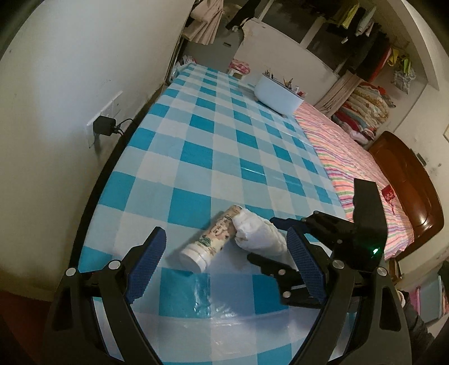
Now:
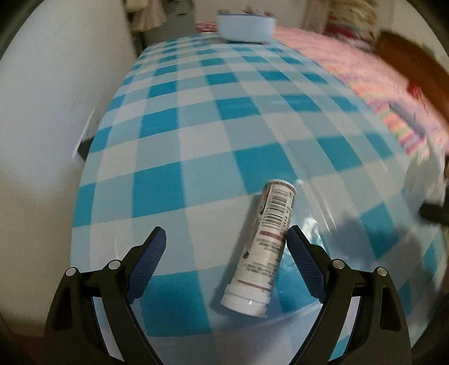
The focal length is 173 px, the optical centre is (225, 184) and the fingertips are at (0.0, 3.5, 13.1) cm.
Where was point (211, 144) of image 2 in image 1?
[232, 193]
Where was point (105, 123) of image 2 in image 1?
[148, 126]
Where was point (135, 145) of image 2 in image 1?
[175, 164]
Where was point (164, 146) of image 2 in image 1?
[200, 179]
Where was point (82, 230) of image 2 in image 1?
[113, 213]
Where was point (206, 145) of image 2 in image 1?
[228, 193]
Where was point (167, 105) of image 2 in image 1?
[204, 143]
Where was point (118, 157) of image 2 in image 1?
[160, 166]
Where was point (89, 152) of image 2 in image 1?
[128, 144]
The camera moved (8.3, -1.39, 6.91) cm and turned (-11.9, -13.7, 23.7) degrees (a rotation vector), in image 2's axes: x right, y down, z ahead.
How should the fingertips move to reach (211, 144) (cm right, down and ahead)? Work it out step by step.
In image 1: (232, 193)
Lens distortion: small
Corrected for the turn = (232, 193) rotated by (11.9, 13.7, -23.7) degrees = (270, 145)
Disparity in x = 270 - 211 = 59 px
Pixels from centre = 270 - 225 = 45 px
Depth = (focal length * move right - pixels from centre * move ahead) / disparity = (173 * 8.3 - 45 * 6.91) / 59 = (1435.9 - 310.95) / 59 = 1124.95 / 59 = 19.1 cm
Right of the camera = (x - centre x) * depth / focal length = (211 - 225) * 19.1 / 173 = -1.5 cm
Down from the camera = (y - centre y) * depth / focal length = (144 - 184) * 19.1 / 173 = -4.4 cm
From the fingertips = (right, down, depth) - fingertips = (-1.5, -4.4, 19.1) - (0.0, 3.5, 13.1) = (-1.5, -7.9, 6.0) cm
Would closing now pinch that exact spot? no
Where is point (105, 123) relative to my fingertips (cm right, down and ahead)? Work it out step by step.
In image 1: (148, 126)
Lens distortion: too large to triangulate
Estimated depth ≈ 23.1 cm
Right of the camera ≈ -20.5 cm
Down from the camera ≈ -10.4 cm
From the fingertips = (right, down, depth) - fingertips = (-20.5, -10.4, 23.1) - (0.0, 3.5, 13.1) = (-20.5, -13.9, 10.0) cm
Would closing now pinch that exact spot? no
